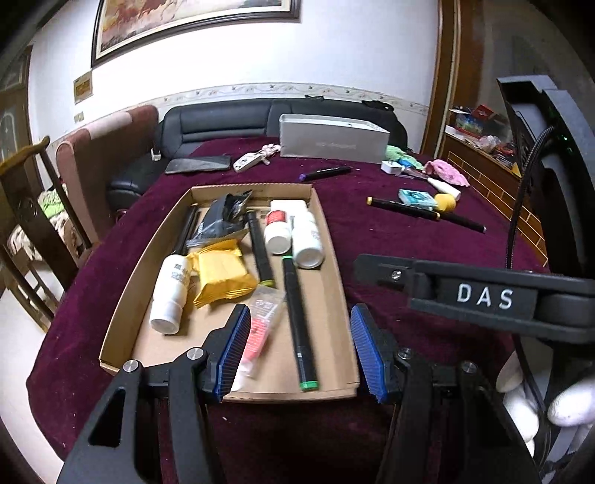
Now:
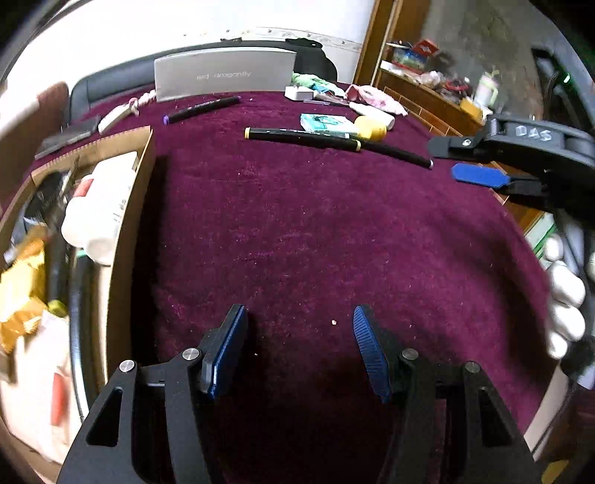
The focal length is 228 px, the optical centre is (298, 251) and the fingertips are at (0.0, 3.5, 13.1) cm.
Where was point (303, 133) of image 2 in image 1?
[404, 205]
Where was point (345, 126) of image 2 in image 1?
[429, 201]
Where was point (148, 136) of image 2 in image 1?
[311, 192]
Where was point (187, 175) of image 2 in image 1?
[338, 223]
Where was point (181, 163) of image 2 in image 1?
[329, 214]
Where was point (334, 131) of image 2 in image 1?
[423, 204]
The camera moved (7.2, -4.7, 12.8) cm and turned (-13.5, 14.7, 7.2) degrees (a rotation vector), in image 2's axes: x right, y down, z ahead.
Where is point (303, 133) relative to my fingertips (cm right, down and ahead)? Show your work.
Same point in image 1: (404, 205)
Lens distortion: too large to triangulate
Estimated depth ≈ 24.8 cm
Right of the camera ≈ 0.6 cm
Down from the camera ≈ -14.1 cm
From the fingertips = (right, down, depth) − fingertips = (0.6, -14.1, 24.8) − (0.0, 3.5, 13.1) = (0.6, -17.6, 11.7) cm
Is that point where the fingertips would close? no
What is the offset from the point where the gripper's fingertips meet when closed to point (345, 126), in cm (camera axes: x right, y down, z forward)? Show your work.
Same point in image 1: (429, 201)
Lens distortion: too large to triangulate
Estimated depth ≈ 27.9 cm
Right of the camera ≈ 6.6 cm
Down from the camera ≈ -17.4 cm
From the fingertips = (right, down, depth) − fingertips = (6.6, -17.4, 27.9) − (0.0, 3.5, 13.1) = (6.6, -20.9, 14.8) cm
Is that point where the fingertips would close? no
